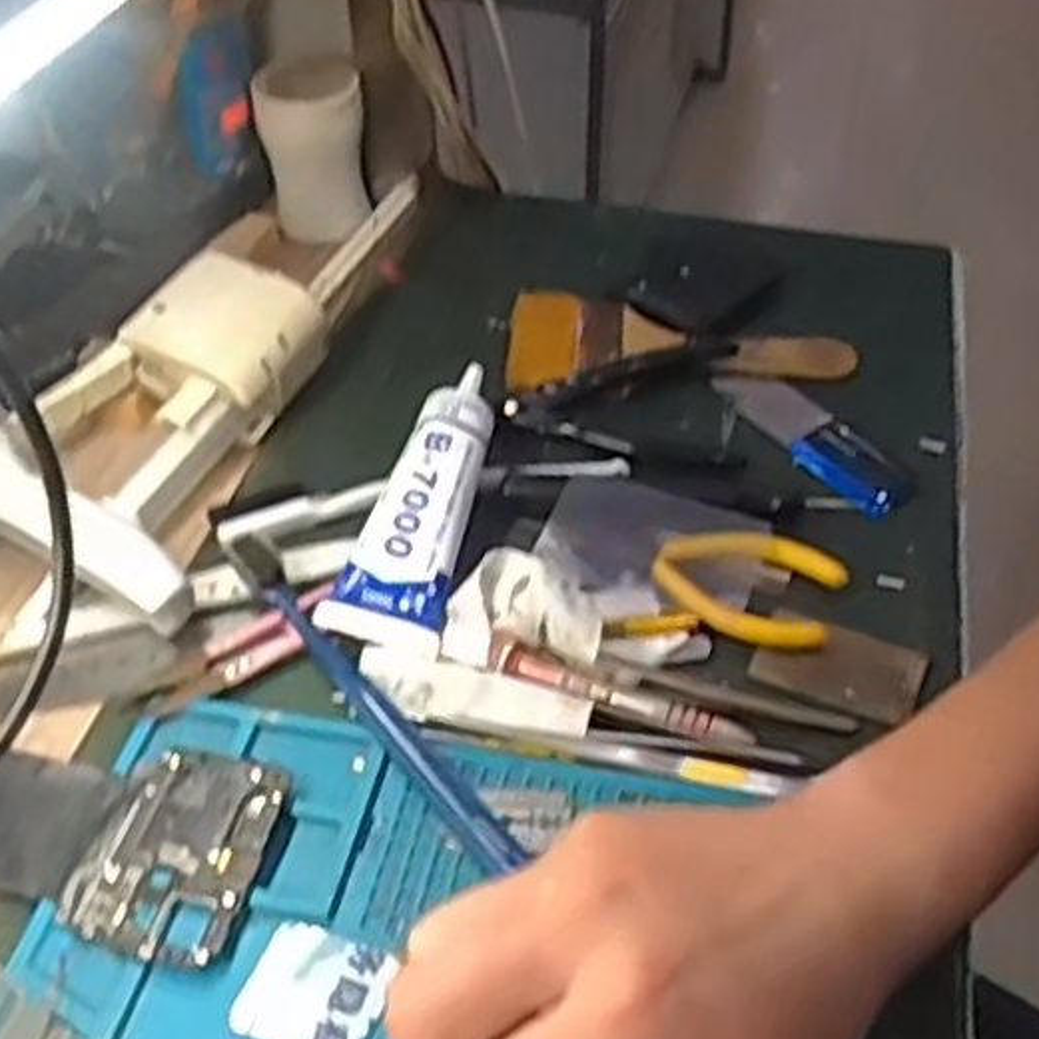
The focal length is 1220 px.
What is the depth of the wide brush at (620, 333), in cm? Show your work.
Edge pixels: (504, 350), (856, 350)
Physical size across the view ≈ 16.7 cm
Apparent size = 856 − 504 = 352 px
Depth = focal length × physical size / apparent size = 1220 × 16.7 / 352 = 57.9 cm
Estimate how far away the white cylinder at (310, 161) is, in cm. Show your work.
Edge pixels: (302, 56), (328, 245)
Physical size across the view ≈ 10.1 cm
Apparent size = √((328 − 302)² + (245 − 56)²) = 191 px
Depth = focal length × physical size / apparent size = 1220 × 10.1 / 191 = 64.5 cm
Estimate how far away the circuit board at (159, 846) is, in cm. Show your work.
Edge pixels: (220, 753), (131, 960)
Physical size across the view ≈ 7.2 cm
Apparent size = √((220 − 131)² + (960 − 753)²) = 225 px
Depth = focal length × physical size / apparent size = 1220 × 7.2 / 225 = 39.0 cm
